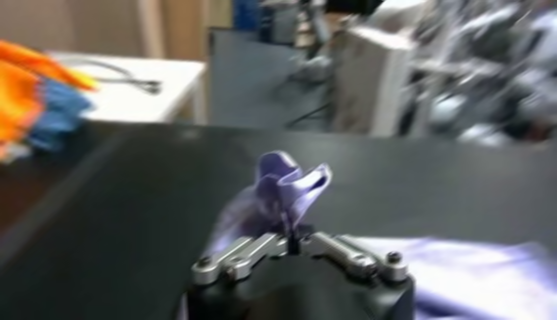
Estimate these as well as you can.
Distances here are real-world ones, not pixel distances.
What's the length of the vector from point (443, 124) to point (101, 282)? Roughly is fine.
3.1 m
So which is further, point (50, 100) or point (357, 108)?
point (357, 108)
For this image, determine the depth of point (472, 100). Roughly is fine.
3.6 m
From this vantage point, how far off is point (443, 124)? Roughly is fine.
2.8 m
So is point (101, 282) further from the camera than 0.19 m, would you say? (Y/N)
Y
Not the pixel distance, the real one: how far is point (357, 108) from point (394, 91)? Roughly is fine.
0.3 m
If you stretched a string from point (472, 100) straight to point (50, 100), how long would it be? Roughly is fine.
4.2 m
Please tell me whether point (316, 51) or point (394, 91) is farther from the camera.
point (316, 51)
